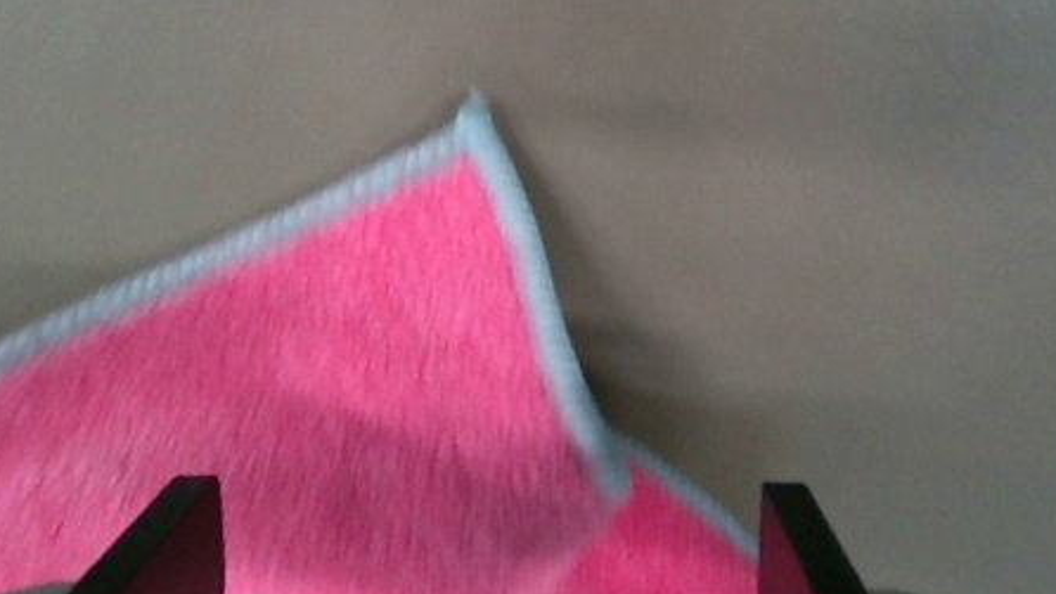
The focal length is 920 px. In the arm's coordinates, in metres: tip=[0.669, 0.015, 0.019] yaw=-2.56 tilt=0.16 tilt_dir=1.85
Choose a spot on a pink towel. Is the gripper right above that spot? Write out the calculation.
Pink towel: pixel (462, 557)
Going straight down, the gripper lands at: (500, 500)
Error right in the image ≈ -0.007 m
Error up in the image ≈ -0.011 m
Image right, in the arm's axes = (cos(yaw), sin(yaw)) = (cos(-2.56), sin(-2.56)) = (-0.836, -0.549)
Image up, in the arm's axes = (-sin(yaw), cos(yaw)) = (0.549, -0.836)
Move = error right * image right + error up * image up = -0.007 * (-0.836, -0.549) + (-0.011) * (0.549, -0.836) = (0.000, 0.013) m
Target = tip + move = (0.669, 0.015) + (0.000, 0.013) = (0.669, 0.028) m
Distance to move = sqrt(0.000^2 + 0.013^2) = 0.013 m
Lined up (within 0.02 m)? 0.013 < 0.02, so yes
